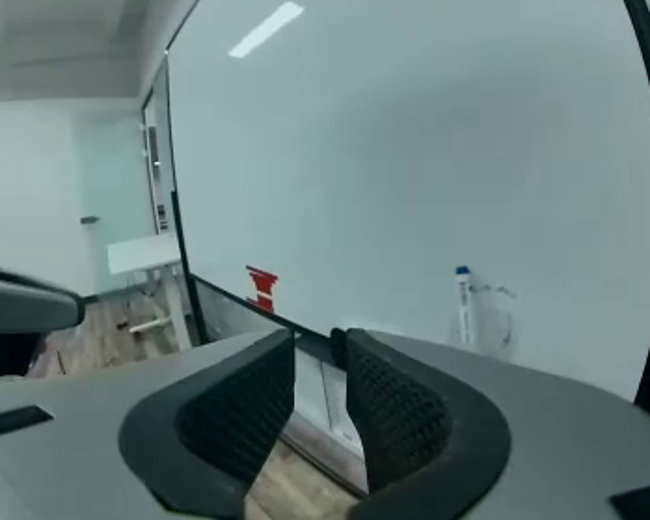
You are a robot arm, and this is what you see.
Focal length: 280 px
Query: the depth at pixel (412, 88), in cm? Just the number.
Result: 27.4
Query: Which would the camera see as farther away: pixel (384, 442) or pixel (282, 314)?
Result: pixel (282, 314)
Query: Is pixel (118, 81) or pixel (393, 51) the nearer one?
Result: pixel (393, 51)
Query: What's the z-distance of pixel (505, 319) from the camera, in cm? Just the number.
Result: 28.2
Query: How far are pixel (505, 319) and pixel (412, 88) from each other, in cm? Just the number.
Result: 28.1
